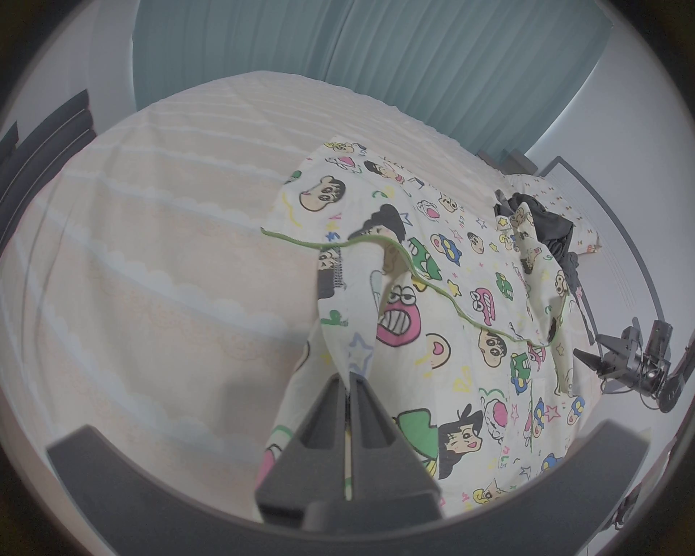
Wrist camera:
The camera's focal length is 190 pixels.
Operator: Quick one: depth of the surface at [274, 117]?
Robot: Approximately 27cm
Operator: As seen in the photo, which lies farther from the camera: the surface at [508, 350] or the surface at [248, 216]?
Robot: The surface at [508, 350]
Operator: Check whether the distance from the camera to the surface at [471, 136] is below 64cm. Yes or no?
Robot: No
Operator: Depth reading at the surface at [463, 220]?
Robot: Approximately 28cm
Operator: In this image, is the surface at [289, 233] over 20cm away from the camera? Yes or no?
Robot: No
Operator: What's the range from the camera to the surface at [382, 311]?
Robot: Approximately 13cm
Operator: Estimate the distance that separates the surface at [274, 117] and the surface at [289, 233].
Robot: Approximately 31cm
